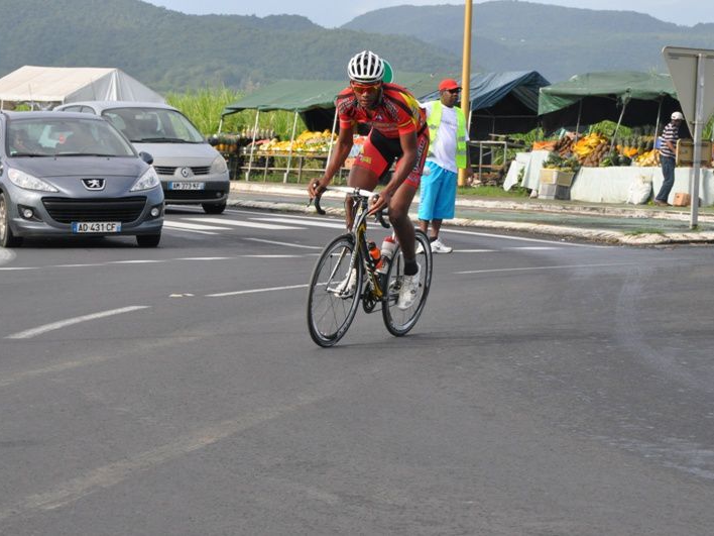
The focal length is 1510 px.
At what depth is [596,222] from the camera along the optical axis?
2378cm

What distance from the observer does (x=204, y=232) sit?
68.2 ft

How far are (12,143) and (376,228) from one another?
19.2 ft

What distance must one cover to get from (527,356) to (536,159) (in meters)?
24.9

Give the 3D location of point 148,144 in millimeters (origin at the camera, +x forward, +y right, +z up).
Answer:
(25265, -3497, 2066)

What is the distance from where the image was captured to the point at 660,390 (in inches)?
320

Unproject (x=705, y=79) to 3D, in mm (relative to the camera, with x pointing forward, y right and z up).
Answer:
(21602, 4995, 2703)

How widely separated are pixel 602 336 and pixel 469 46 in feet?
83.5

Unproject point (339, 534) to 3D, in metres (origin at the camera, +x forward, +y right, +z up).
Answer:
(5.09, -0.06, -0.90)

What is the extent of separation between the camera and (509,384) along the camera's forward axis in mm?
8270

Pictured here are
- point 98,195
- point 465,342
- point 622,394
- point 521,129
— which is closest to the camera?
point 622,394

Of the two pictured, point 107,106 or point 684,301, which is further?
point 107,106

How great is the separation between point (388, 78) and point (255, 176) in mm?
33912

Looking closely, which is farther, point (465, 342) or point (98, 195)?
point (98, 195)

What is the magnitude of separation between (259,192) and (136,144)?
13.2 m

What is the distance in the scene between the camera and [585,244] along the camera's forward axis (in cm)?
1984

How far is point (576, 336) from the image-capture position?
1030 centimetres

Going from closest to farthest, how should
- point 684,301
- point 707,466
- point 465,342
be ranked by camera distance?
point 707,466 → point 465,342 → point 684,301

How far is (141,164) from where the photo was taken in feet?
59.9

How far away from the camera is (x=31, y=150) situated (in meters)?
18.2

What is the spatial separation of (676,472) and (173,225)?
1664cm

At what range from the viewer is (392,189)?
9728mm

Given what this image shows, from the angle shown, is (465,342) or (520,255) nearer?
(465,342)
